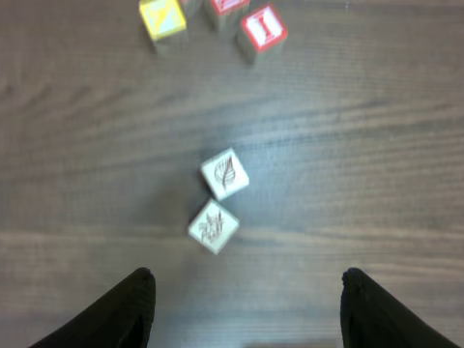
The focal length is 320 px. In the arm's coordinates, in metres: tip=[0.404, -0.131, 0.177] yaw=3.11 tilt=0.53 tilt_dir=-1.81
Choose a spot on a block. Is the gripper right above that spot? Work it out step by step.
Block: at (214, 227)
Where the gripper would land: (219, 228)
Gap right in the picture ≈ -0.004 m
Gap up in the picture ≈ 0.001 m
Picture right, in the arm's axes = (cos(yaw), sin(yaw)) = (cos(3.11), sin(3.11)) = (-1.000, 0.032)
Picture up, in the arm's axes = (-sin(yaw), cos(yaw)) = (-0.032, -1.000)
Move = gap right * picture right + gap up * picture up = -0.004 * (-1.000, 0.032) + 0.001 * (-0.032, -1.000) = (0.004, -0.001) m
New position = tip + move = (0.404, -0.131) + (0.004, -0.001) = (0.408, -0.132) m
Distance to move = sqrt(0.004^2 + (-0.001)^2) = 0.004 m
Lined up (within 0.02 m)? 0.004 < 0.02, so yes
